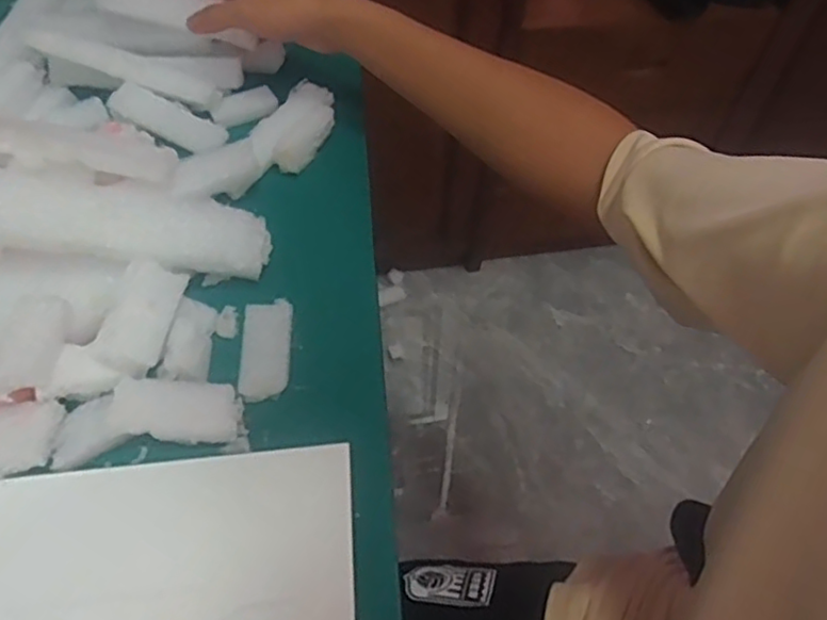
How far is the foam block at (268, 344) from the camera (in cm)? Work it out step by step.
Endpoints: (268, 303), (261, 401)
Real size: about 6.3 cm
Apparent size = sqrt((268 - 261)^2 + (401 - 303)^2) = 98 px
Focal length: about 680 px
Distance = focal length * real size / apparent size = 680 * 6.3 / 98 = 43.7 cm
